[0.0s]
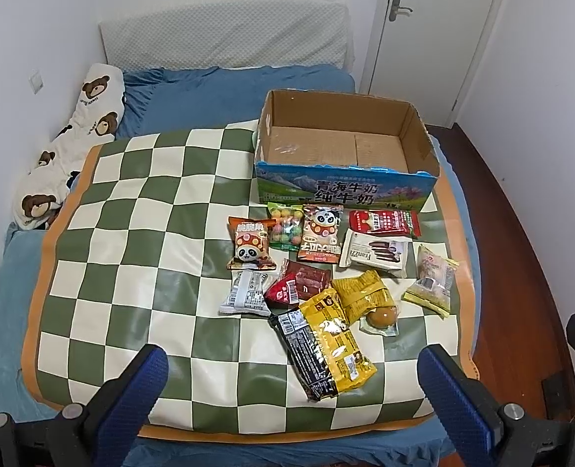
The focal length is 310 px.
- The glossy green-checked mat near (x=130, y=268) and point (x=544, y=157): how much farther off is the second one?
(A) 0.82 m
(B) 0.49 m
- (A)
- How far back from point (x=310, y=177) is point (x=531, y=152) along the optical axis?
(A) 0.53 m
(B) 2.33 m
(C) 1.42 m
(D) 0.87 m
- (D)
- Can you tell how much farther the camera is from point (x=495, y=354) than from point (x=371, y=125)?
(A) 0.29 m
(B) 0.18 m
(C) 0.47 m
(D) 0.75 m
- (C)
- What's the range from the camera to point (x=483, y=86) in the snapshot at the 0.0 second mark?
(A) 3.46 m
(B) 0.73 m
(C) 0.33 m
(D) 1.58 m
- (D)
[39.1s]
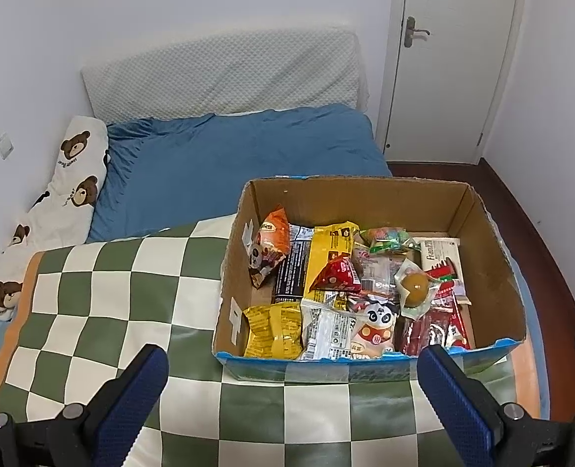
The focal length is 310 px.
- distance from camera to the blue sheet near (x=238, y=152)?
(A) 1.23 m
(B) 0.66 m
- (A)
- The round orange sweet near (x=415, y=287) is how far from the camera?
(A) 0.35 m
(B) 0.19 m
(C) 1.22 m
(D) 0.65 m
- (A)
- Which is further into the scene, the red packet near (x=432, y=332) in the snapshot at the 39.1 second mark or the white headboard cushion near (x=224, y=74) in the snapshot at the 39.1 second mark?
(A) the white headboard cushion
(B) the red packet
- (A)
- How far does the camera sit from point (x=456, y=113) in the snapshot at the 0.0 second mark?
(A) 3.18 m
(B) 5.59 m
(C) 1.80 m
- (C)
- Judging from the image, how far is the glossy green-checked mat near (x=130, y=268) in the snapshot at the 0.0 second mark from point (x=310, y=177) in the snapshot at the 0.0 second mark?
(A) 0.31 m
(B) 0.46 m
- (A)
